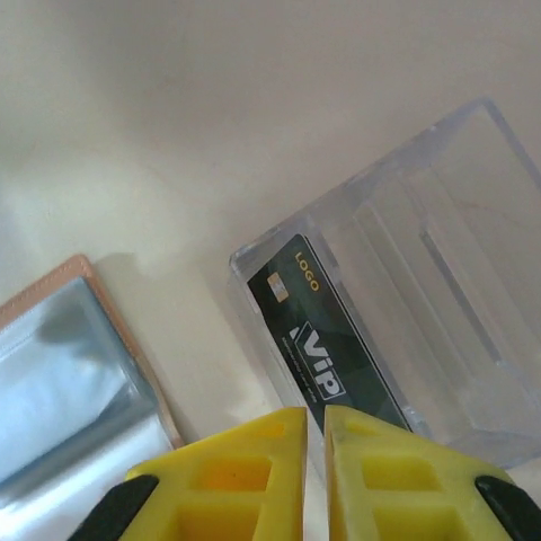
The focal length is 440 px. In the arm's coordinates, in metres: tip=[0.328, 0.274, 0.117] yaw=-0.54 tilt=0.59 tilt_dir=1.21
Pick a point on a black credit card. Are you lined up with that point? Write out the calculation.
Black credit card: at (330, 363)
Spot straight below the gripper: (337, 384)
Gap right in the image: about -0.003 m
Gap up in the image: about 0.007 m
Image right, in the arm's axes = (cos(yaw), sin(yaw)) = (cos(-0.54), sin(-0.54)) = (0.858, -0.514)
Image up, in the arm's axes = (-sin(yaw), cos(yaw)) = (0.514, 0.858)
Move = gap right * image right + gap up * image up = -0.003 * (0.858, -0.514) + 0.007 * (0.514, 0.858) = (0.001, 0.008) m
Target = tip + move = (0.328, 0.274) + (0.001, 0.008) = (0.329, 0.282) m
Length of the move = sqrt(0.001^2 + 0.008^2) = 0.008 m
Lined up (within 0.02 m)? 0.008 < 0.02, so yes
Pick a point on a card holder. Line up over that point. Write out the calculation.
Card holder: at (55, 388)
Spot straight below the gripper: (337, 384)
Gap right in the image: about -0.129 m
Gap up in the image: about -0.008 m
Image right, in the arm's axes = (cos(yaw), sin(yaw)) = (cos(-0.54), sin(-0.54)) = (0.858, -0.514)
Image up, in the arm's axes = (-sin(yaw), cos(yaw)) = (0.514, 0.858)
Move = gap right * image right + gap up * image up = -0.129 * (0.858, -0.514) + (-0.008) * (0.514, 0.858) = (-0.115, 0.059) m
Target = tip + move = (0.328, 0.274) + (-0.115, 0.059) = (0.213, 0.333) m
Length of the move = sqrt((-0.115)^2 + 0.059^2) = 0.129 m
Lined up to begin with (within 0.02 m)? 0.129 >= 0.02, so no
